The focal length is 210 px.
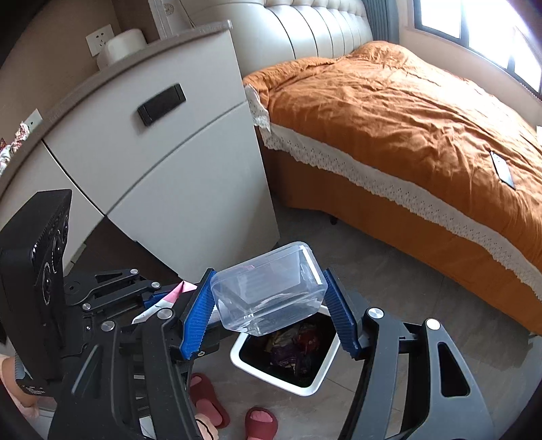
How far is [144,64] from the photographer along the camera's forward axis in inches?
6.79

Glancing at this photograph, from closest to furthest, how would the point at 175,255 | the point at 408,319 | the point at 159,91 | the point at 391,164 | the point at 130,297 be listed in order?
the point at 130,297, the point at 159,91, the point at 175,255, the point at 391,164, the point at 408,319

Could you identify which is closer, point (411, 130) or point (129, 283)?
point (129, 283)

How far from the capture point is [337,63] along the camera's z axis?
745 millimetres

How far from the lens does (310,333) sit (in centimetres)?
55.9

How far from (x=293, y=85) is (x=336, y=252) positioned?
25.33 inches

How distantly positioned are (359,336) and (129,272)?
0.176 meters

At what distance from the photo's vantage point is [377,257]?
0.751m

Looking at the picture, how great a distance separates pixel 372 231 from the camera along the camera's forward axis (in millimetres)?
644

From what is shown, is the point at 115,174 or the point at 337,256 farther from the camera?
the point at 337,256

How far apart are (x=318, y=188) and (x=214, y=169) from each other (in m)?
0.381

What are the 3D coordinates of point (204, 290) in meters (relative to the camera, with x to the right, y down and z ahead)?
(-0.034, 0.035, 0.100)

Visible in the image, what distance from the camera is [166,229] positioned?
341mm

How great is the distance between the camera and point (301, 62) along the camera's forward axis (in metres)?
0.603

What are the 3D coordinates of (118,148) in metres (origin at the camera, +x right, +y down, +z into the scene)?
(-0.203, -0.099, 0.210)

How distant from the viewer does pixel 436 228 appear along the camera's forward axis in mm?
432

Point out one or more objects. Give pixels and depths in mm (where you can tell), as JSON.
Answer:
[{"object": "white drawer cabinet", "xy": [152, 152], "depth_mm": 258}, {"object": "orange cover", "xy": [406, 118], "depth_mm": 426}, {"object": "clear plastic container", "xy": [267, 290]}, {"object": "phone", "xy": [502, 168]}, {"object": "white square trash bin", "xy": [280, 386], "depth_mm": 331}]

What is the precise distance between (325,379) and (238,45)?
1.104 metres
